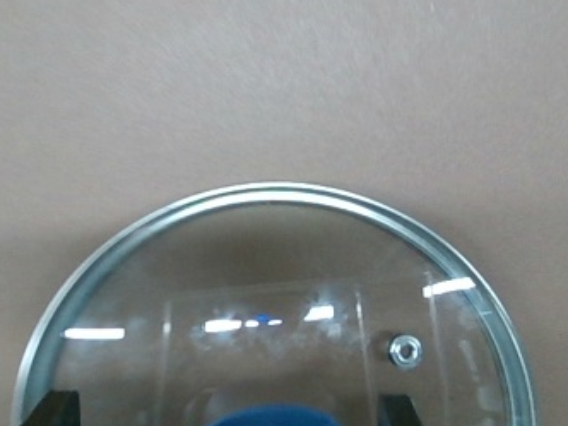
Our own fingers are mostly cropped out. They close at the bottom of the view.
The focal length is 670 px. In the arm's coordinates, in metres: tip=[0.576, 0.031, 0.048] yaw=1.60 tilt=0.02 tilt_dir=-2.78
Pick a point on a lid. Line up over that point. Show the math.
Lid: pixel (248, 296)
Where the gripper would land: (230, 410)
Offset right in the image ≈ 0.002 m
Offset up in the image ≈ 0.016 m
Image right, in the arm's axes = (cos(yaw), sin(yaw)) = (cos(1.60), sin(1.60)) = (-0.029, 1.000)
Image up, in the arm's axes = (-sin(yaw), cos(yaw)) = (-1.000, -0.029)
Move = offset right × image right + offset up × image up = 0.002 × (-0.029, 1.000) + 0.016 × (-1.000, -0.029) = (-0.016, 0.002) m
Target = tip + move = (0.576, 0.031) + (-0.016, 0.002) = (0.560, 0.033) m
Distance to move = √((-0.016)² + 0.002²) = 0.016 m
Lined up before the move (within 0.02 m)? 0.016 < 0.02, so yes
